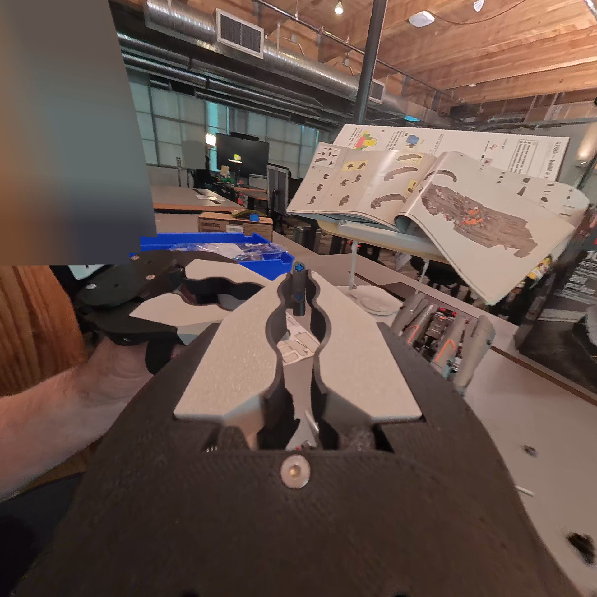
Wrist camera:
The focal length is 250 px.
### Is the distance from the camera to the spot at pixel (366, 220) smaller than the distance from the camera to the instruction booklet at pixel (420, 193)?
No.

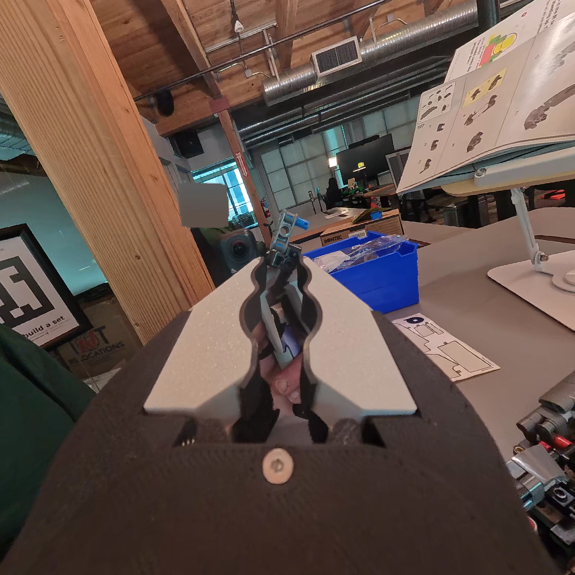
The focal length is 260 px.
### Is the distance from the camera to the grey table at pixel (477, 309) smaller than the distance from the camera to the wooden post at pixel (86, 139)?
Yes.

